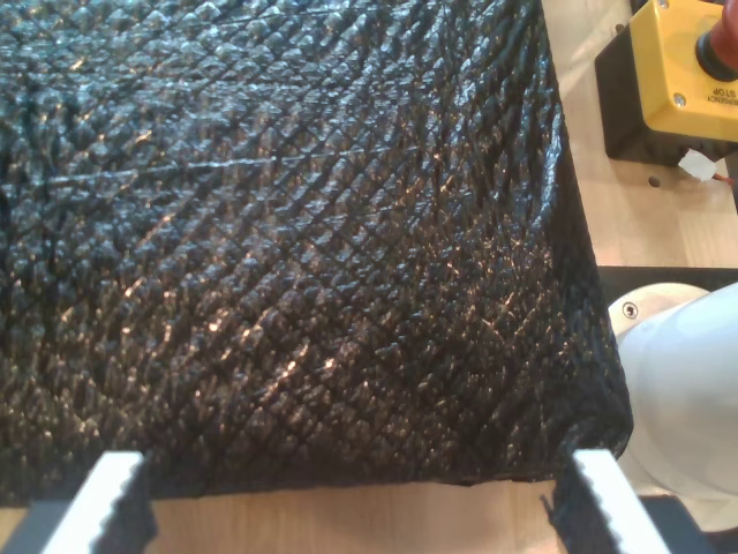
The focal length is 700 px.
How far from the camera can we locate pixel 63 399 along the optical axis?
20.3 cm

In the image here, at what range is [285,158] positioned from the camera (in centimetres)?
24.6

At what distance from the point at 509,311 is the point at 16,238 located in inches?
6.31

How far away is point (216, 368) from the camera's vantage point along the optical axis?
21.4 cm

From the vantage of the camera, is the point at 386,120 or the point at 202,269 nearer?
the point at 202,269

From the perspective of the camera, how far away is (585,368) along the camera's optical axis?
9.96 inches

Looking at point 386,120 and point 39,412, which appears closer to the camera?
point 39,412

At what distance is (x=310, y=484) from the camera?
22.1 centimetres

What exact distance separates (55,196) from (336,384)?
10.5cm

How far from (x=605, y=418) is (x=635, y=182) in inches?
7.74

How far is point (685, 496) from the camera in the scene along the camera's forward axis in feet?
1.029

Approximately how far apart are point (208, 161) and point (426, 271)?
83 millimetres

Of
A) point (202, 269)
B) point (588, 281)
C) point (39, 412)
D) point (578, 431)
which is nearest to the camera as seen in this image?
point (39, 412)

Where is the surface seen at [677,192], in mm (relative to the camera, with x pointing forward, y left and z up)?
(409, -177, 52)

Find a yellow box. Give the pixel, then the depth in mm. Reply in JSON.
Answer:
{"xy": [680, 68], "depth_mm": 360}

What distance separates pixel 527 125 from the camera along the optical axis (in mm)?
290

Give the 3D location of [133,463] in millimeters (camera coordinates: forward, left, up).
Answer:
(122, 41, -31)

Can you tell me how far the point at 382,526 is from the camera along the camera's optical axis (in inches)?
12.25
